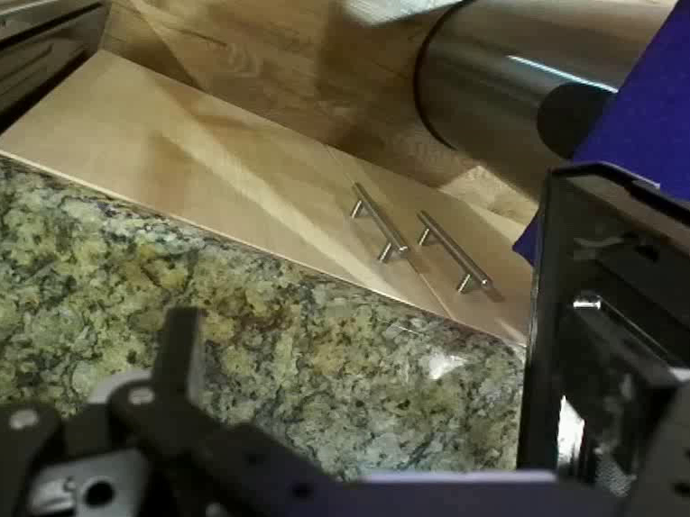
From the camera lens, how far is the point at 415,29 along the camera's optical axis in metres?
1.235

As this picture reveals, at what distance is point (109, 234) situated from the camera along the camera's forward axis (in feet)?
1.252

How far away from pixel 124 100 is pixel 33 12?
277mm

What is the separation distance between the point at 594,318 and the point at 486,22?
101.7 centimetres

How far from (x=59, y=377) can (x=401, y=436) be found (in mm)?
245

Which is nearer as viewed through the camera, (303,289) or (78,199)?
(78,199)

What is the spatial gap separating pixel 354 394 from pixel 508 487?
1.222 feet

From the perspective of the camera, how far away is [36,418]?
0.100 m

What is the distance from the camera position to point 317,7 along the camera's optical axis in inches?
46.38

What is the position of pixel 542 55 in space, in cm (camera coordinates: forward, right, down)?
(89.4, 25.0, -26.1)

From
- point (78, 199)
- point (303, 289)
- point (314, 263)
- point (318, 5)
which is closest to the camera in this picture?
point (78, 199)

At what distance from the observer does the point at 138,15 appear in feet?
3.646

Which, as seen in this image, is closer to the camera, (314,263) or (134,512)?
(134,512)

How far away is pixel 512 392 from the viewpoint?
19.38 inches

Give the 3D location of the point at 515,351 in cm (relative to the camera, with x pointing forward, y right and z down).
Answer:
(48.7, 11.9, 6.6)

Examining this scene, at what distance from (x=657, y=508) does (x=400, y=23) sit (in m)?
1.228

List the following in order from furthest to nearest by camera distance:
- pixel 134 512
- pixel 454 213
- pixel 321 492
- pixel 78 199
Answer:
pixel 454 213, pixel 78 199, pixel 134 512, pixel 321 492

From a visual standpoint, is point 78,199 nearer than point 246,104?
Yes

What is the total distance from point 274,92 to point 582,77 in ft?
1.942

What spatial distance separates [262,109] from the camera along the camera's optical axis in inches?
48.38

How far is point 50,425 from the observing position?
0.099 m

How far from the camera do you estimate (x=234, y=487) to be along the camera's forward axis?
84 millimetres

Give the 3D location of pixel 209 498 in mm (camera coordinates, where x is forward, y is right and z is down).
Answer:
(88, -18, 33)
